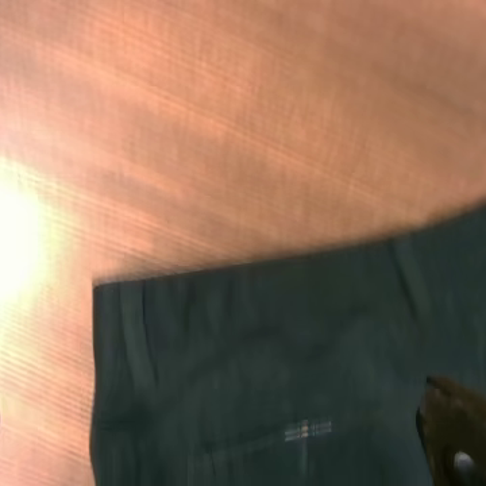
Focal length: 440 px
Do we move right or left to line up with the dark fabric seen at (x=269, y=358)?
right

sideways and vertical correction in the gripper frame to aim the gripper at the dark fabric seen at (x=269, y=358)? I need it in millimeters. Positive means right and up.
(32, -89)

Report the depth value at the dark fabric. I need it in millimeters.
239

